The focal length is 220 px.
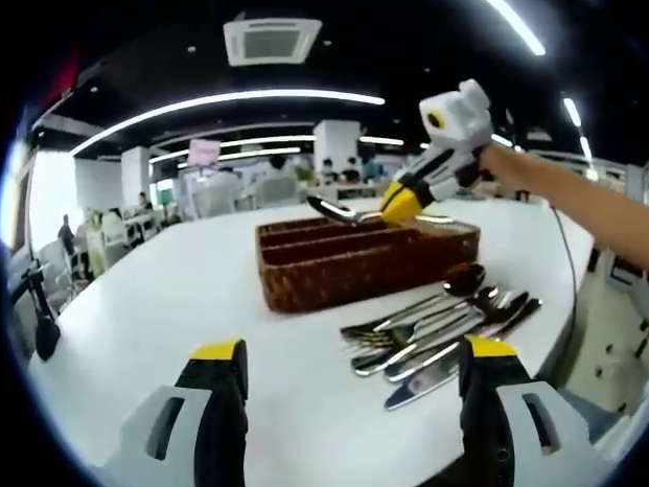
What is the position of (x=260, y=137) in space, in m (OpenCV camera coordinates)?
(-1.434, -2.320, 4.346)

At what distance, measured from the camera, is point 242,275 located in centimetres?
32.5

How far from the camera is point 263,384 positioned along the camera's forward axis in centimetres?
13.2

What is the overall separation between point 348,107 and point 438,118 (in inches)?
181.55

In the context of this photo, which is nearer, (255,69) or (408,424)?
(408,424)

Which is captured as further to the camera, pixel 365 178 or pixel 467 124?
pixel 365 178

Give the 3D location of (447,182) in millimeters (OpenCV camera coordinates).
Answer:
(135, -69, 212)

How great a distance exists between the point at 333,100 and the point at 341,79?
0.83m

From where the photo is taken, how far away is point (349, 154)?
13.505 ft

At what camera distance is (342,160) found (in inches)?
161.65

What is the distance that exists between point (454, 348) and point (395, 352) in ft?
0.16

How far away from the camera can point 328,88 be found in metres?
3.04

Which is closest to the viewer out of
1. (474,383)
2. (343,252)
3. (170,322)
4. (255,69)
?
(474,383)

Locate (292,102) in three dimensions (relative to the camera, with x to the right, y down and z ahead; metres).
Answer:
(-0.673, -2.697, 3.625)

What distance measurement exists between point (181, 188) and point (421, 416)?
4.05m

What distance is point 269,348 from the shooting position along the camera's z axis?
17.0cm

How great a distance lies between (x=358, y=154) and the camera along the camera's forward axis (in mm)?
3937

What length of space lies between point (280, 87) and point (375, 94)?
5.352 ft

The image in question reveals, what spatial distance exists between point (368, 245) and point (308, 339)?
0.19m

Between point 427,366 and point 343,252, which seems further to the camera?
point 343,252

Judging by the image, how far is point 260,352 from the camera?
6.48 inches

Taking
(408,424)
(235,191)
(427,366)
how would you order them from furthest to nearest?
(235,191), (427,366), (408,424)

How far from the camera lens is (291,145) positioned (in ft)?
14.76
